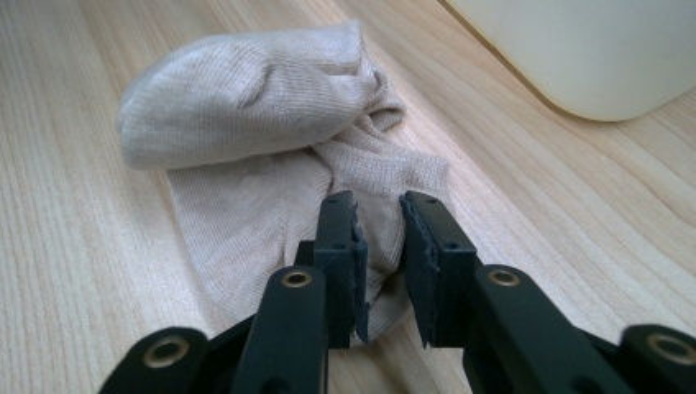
pixel (312,142) depth (centimeters) = 9.9
pixel (562,145) distance from viewpoint (centimeters) = 13.1
pixel (91,217) → pixel (181,261) length (centimeters) = 3.9
dist pixel (184,202) to pixel (312,142) (centimeters) = 4.2
Distance (pixel (335,130), pixel (178,156)) (centimeters) = 4.2
